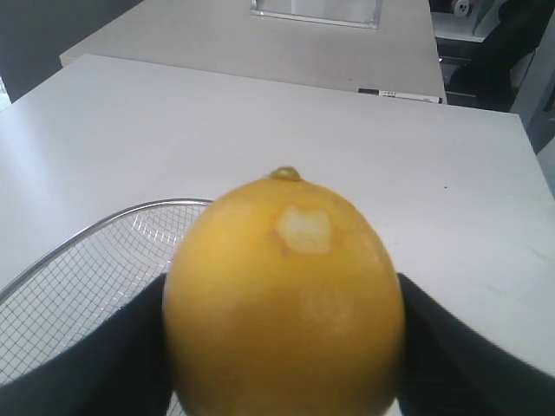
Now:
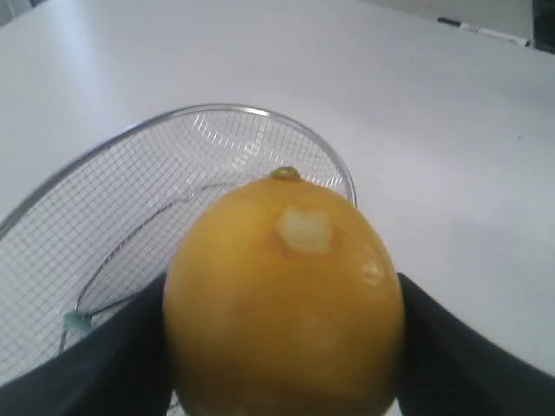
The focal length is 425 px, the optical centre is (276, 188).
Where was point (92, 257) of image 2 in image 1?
hidden
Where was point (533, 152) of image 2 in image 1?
[461, 199]
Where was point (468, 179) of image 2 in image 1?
[406, 234]
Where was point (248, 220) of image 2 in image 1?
moved
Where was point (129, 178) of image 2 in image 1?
[71, 292]
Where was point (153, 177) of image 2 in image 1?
[97, 285]
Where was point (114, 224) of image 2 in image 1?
[59, 342]
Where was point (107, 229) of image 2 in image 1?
[51, 349]
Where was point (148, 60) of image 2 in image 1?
[89, 168]
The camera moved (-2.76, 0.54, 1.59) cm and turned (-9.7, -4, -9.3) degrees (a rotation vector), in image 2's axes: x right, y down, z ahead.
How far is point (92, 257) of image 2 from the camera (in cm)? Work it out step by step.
Match in image 1: hidden, so can't triangulate
Depth by eye ≈ 32.5 cm
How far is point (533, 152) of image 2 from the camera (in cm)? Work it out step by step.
Match in image 1: (461, 199)
Lens distortion: small
Without the rotation = (461, 199) rotated by (9.7, 4, 9.3) degrees = (500, 160)
Parallax in x = 500 - 533 = -33 px
Pixels from centre = 500 - 276 = 224 px
Depth = (focal length × move right - pixels from centre × move ahead) / parallax = (425 × (-2.76) - 224 × 1.59) / (-33) = (-1173 - 356.16) / (-33) = -1529.16 / (-33) = 46.3 cm
